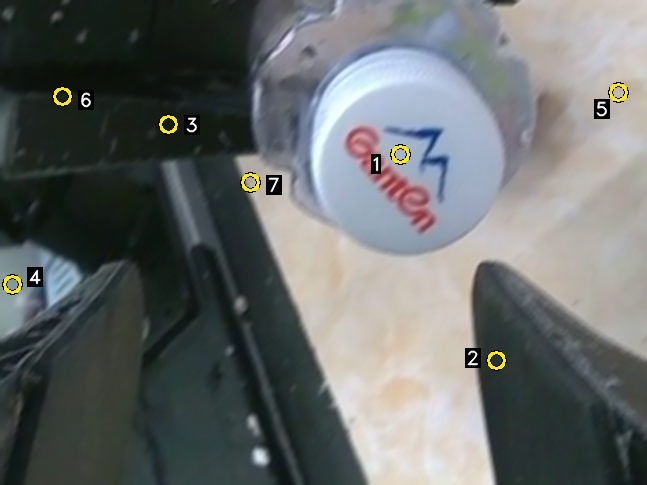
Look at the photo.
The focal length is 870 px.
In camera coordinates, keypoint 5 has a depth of 34.4 cm.
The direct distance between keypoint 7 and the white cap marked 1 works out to 35.8 cm.
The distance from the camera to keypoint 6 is 19.7 cm.
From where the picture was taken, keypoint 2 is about 13.1 cm away.
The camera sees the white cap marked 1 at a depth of 13.7 cm.
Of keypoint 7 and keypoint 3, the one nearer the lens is keypoint 3.
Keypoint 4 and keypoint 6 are 45.5 cm apart.
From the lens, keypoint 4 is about 61.9 cm away.
